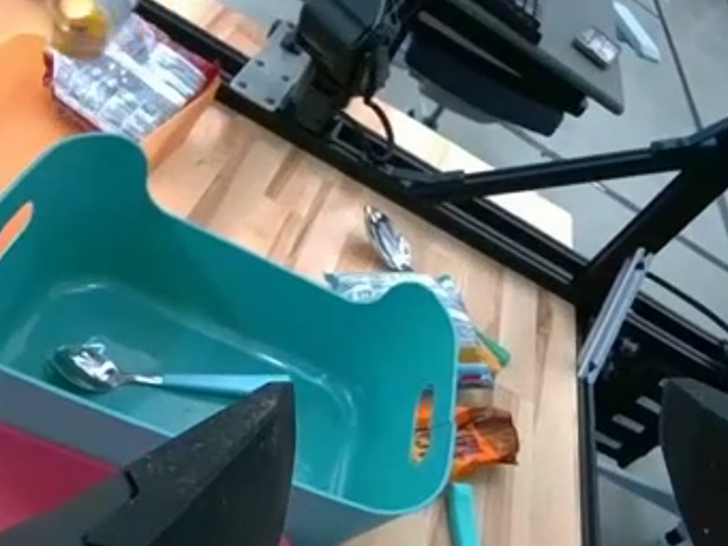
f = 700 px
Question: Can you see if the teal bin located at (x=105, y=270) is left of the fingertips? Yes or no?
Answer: yes

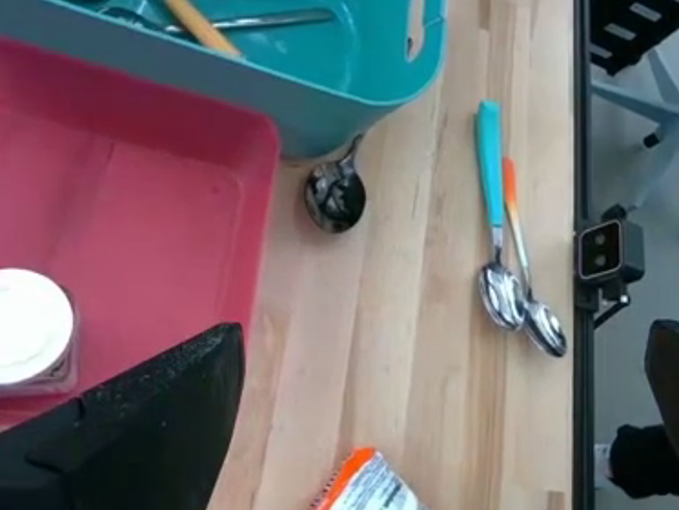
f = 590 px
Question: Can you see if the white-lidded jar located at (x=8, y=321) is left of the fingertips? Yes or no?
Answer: yes

